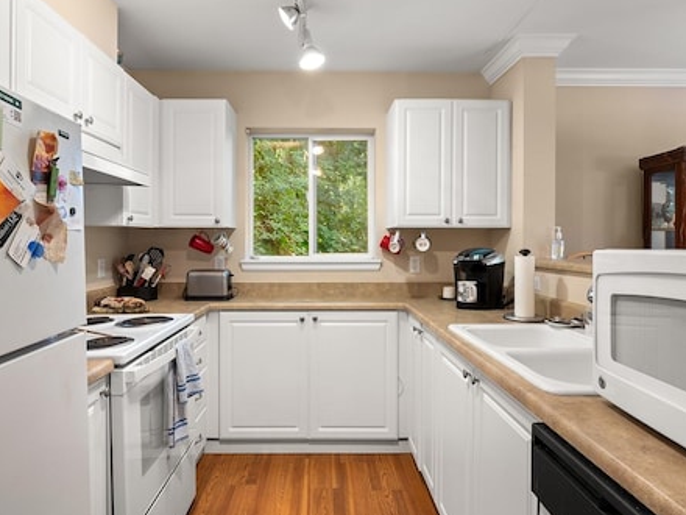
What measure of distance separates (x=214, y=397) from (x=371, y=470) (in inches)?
41.1

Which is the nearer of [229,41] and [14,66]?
[14,66]

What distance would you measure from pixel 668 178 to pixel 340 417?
2724 millimetres

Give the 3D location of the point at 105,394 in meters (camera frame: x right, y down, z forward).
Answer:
(-0.76, 0.43, 1.36)

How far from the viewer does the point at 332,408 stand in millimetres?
2754

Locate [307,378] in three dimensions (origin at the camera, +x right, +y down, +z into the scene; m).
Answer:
(-0.23, 0.75, 2.74)

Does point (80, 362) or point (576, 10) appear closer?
point (80, 362)

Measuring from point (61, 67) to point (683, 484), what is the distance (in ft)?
7.05

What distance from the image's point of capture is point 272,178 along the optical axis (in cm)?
332

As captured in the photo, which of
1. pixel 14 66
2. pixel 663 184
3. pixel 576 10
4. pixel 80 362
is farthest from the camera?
pixel 663 184

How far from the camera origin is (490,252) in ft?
8.80

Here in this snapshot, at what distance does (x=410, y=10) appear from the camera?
2.37 m

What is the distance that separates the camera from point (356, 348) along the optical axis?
9.04 feet

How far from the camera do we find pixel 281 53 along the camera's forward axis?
2.86m

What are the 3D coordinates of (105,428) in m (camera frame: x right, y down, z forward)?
(-0.76, 0.54, 1.36)

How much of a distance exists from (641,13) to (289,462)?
3211 mm

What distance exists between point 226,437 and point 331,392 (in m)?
0.71

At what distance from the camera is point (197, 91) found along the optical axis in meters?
3.14

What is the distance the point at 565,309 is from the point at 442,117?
1.42 metres

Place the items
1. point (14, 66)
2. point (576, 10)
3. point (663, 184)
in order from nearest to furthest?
point (14, 66)
point (576, 10)
point (663, 184)

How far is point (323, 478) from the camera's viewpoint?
8.14 ft

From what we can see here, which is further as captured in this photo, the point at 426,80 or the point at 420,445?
the point at 426,80

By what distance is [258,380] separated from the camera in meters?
2.72
